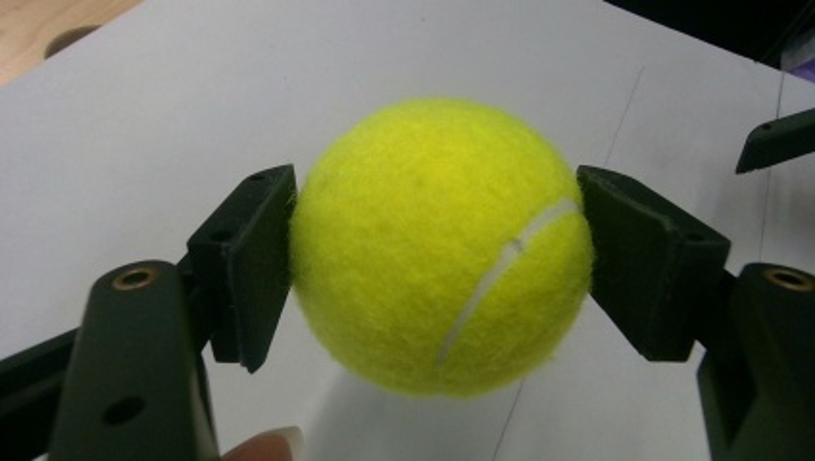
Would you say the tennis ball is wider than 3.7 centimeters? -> yes
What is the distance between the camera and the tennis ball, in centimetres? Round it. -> 8
